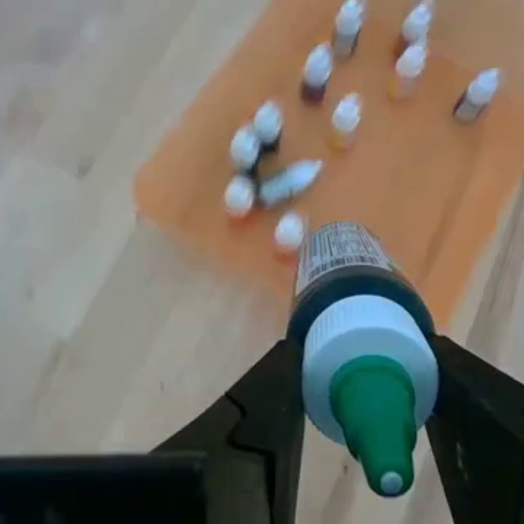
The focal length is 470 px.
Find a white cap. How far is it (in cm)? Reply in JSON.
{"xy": [318, 67], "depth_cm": 31.5}
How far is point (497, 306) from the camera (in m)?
0.333
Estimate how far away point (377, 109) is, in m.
0.359
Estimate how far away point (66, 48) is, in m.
0.339
